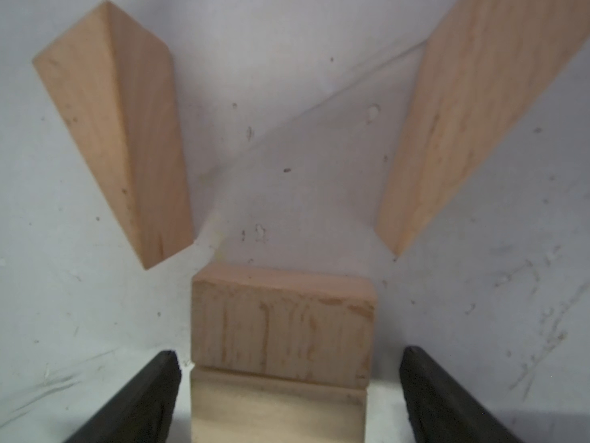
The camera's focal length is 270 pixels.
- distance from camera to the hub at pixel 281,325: 8.8 centimetres
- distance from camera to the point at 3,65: 9.8 centimetres
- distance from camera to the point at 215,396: 9.5 centimetres
